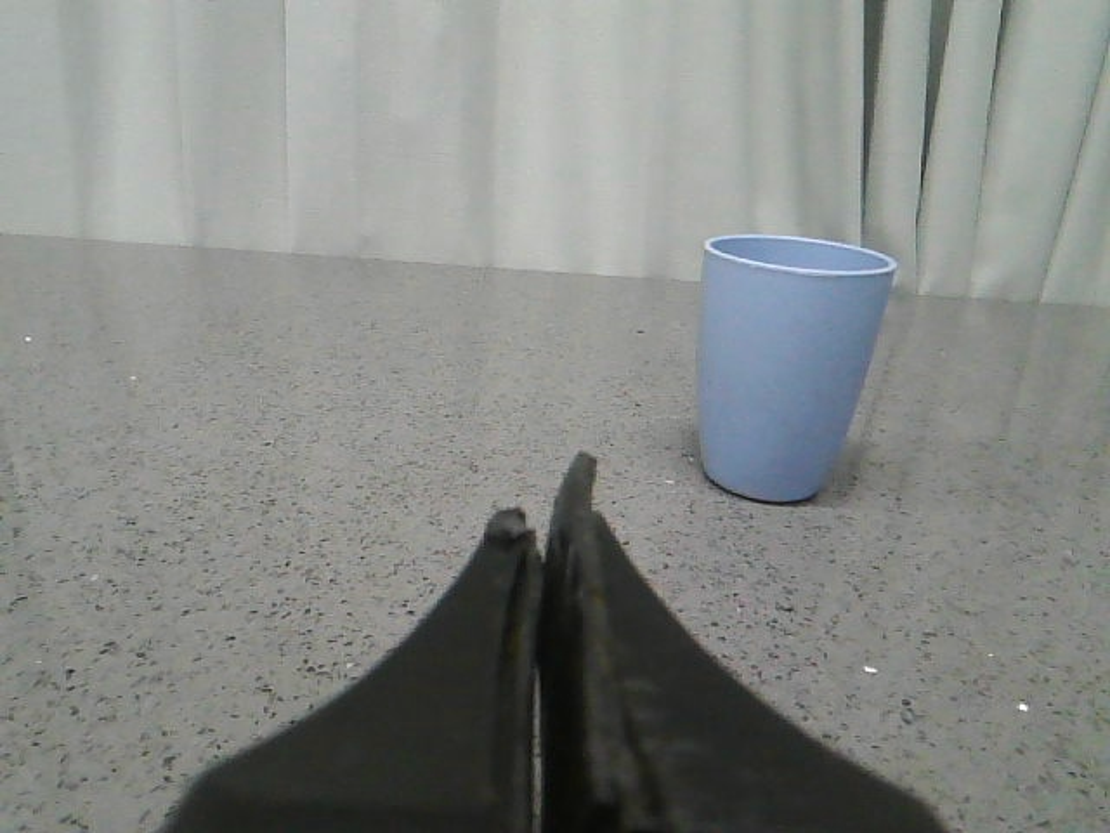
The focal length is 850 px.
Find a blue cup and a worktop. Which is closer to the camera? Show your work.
Blue cup: at (790, 365), depth ≈ 34.0 cm
Worktop: at (261, 453), depth ≈ 38.4 cm
Comparison: 34.0 < 38.4
Closer to the camera: blue cup
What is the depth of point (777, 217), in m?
0.777
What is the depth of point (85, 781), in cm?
20.6
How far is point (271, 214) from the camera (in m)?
0.762
